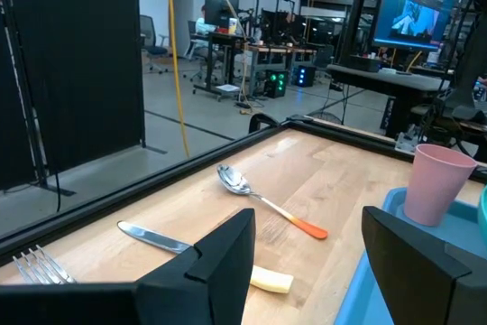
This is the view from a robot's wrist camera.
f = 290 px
Looking at the yellow-handled knife and the silver fork, the one closer to the robot's fingers is the yellow-handled knife.
The fingertips would draw level with the cup at [444, 167] after a forward move of eleven inches.
The remaining forward travel before the fingers are even with the orange-handled spoon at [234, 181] is twelve inches.
With the gripper as reference, the cup at [444, 167] sits to the right.
The side offset from the fingertips to the orange-handled spoon works out to three inches to the left.
